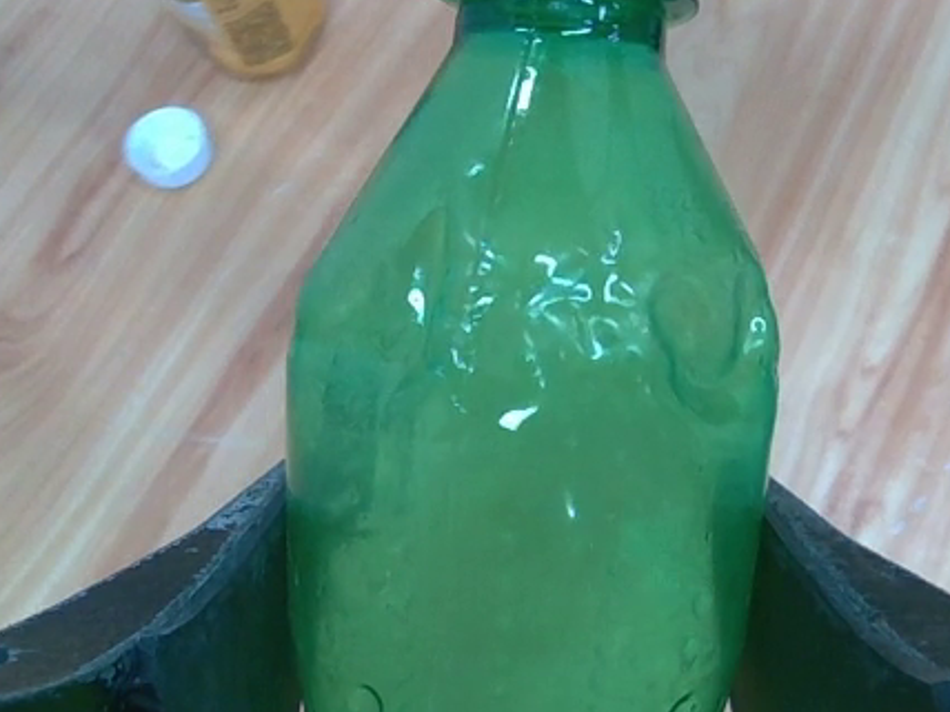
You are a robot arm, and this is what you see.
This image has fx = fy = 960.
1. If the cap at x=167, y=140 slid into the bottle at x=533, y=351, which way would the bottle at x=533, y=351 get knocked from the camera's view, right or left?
right
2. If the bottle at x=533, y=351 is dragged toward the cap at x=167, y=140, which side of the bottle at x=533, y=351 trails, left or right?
right
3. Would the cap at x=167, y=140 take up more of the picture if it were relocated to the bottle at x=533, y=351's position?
yes
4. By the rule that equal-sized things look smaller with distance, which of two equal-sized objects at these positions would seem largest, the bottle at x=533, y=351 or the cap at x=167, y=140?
the bottle
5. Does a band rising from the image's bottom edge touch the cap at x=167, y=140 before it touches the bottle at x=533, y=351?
no
